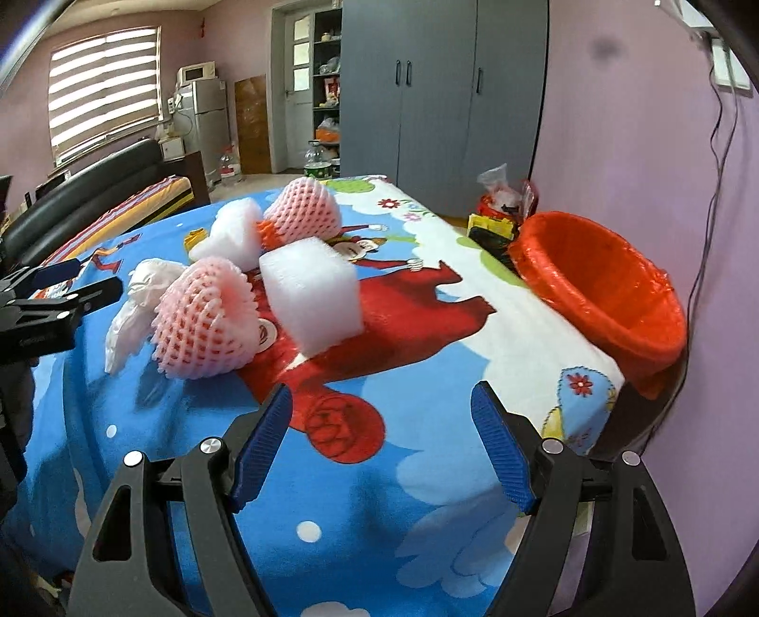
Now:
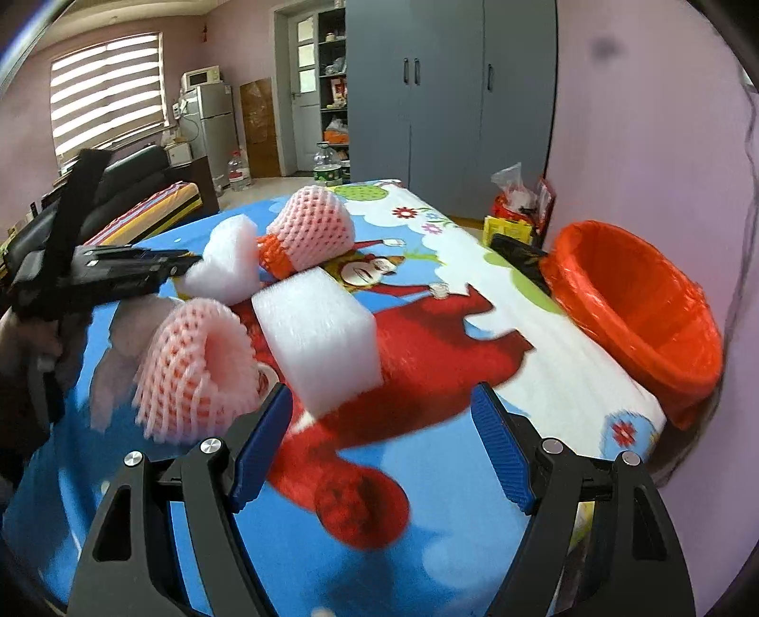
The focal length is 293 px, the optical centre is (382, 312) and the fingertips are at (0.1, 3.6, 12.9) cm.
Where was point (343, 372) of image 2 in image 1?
[331, 321]
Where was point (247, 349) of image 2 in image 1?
[252, 302]
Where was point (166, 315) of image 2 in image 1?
[186, 268]
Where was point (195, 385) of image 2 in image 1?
[212, 317]
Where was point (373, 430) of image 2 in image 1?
[355, 367]
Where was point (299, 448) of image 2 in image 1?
[292, 381]
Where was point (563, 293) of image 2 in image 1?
[527, 270]
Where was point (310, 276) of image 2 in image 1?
[306, 242]
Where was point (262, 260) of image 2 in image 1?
[261, 242]
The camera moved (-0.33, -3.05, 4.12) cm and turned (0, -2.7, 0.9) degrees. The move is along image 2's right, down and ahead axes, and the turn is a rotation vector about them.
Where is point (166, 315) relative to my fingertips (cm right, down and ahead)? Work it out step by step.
In image 1: (186, 268)
Lens distortion: too large to triangulate
Depth ≈ 16.4 cm
Right of the camera ≈ -15.1 cm
Down from the camera ≈ 0.2 cm
From the fingertips = (right, down, depth) - fingertips = (-15.1, 0.2, 16.4) - (0.1, 3.6, 12.9) = (-15.2, -3.4, 3.5) cm
Between the fingers? no
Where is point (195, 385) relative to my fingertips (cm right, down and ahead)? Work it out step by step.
In image 1: (212, 317)
Lens distortion: too large to triangulate
Depth ≈ 11.7 cm
Right of the camera ≈ -9.0 cm
Down from the camera ≈ 3.5 cm
From the fingertips = (right, down, depth) - fingertips = (-9.0, 3.5, 11.7) - (0.1, 3.6, 12.9) = (-9.1, -0.1, -1.2) cm
Between the fingers? no
